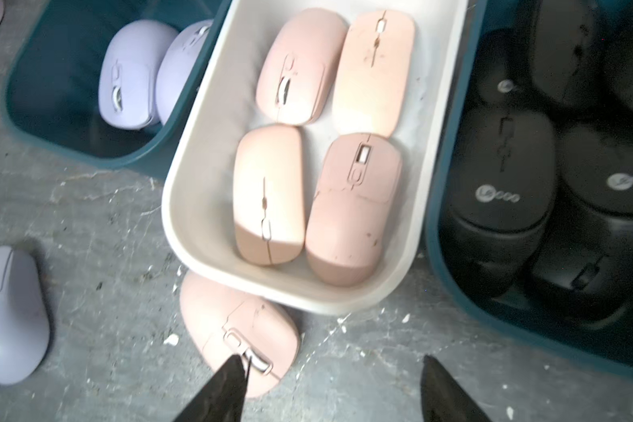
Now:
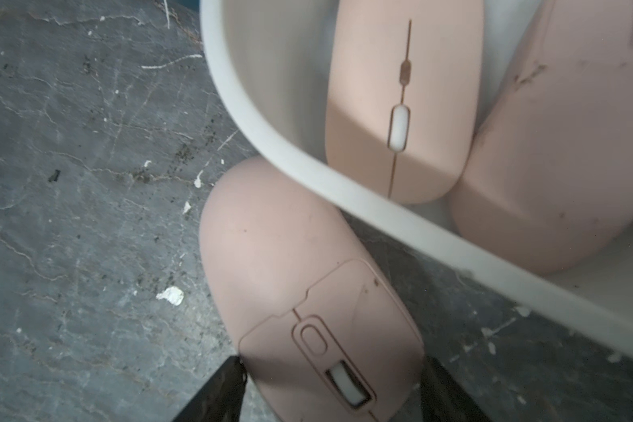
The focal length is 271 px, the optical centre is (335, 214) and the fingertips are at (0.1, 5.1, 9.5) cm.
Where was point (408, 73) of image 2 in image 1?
[266, 203]
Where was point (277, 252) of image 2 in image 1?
[213, 302]
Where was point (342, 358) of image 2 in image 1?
[249, 346]
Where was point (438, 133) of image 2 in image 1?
[285, 227]
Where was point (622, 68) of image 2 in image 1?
[343, 191]
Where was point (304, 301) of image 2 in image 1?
[227, 322]
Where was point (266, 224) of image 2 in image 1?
[208, 290]
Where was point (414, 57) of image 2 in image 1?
[267, 195]
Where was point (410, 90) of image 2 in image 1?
[268, 211]
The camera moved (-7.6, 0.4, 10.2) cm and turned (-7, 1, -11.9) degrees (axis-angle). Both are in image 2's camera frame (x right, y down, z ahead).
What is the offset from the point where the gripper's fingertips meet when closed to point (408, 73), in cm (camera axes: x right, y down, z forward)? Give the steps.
Same point in image 1: (266, 203)
Lens distortion: small
Without the rotation = (266, 203) rotated by (7, -1, 11.9) degrees = (267, 155)
Disparity in x = 267 - 408 = -141 px
Pixels from centre = 267 - 335 = -68 px
Depth = (focal length · move right - pixels from centre · move ahead) / disparity = (271 · (-7.6) - (-68) · 10.2) / (-141) = (-2059.6 - (-693.6)) / (-141) = -1366 / (-141) = 9.7 cm
Right of the camera ≈ 2.6 cm
Down from the camera ≈ -4.7 cm
From the fingertips = (right, down, depth) - fingertips = (2.6, -4.7, 9.7) - (0.1, 5.1, 9.5) = (2.5, -9.8, 0.2) cm
Between the fingers? no
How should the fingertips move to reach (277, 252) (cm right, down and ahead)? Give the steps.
Same point in image 1: (213, 302)
Lens distortion: small
Without the rotation = (213, 302) rotated by (7, -1, 11.9) degrees = (199, 241)
Disparity in x = 199 - 277 = -78 px
Pixels from centre = 199 - 335 = -136 px
Depth = (focal length · move right - pixels from centre · move ahead) / disparity = (271 · (-7.6) - (-136) · 10.2) / (-78) = (-2059.6 - (-1387.2)) / (-78) = -672.4 / (-78) = 8.6 cm
Right of the camera = (x - centre x) · depth / focal length = (277 - 335) · 8.6 / 271 = -1.8 cm
Down from the camera = (y - centre y) · depth / focal length = (252 - 214) · 8.6 / 271 = 1.2 cm
From the fingertips = (right, down, depth) - fingertips = (-1.8, 1.2, 8.6) - (0.1, 5.1, 9.5) = (-1.9, -3.9, -0.9) cm
Between the fingers? no
